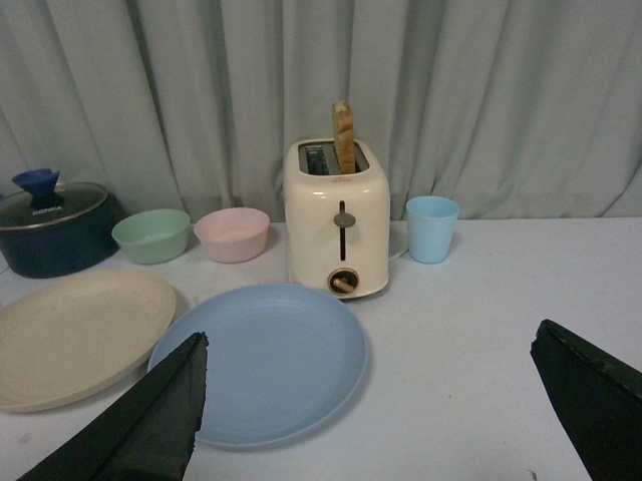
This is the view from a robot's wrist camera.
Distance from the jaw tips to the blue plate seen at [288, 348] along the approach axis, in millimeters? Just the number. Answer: 261
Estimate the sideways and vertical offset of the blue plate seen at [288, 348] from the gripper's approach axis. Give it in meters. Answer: left: 0.047, then down: 0.261
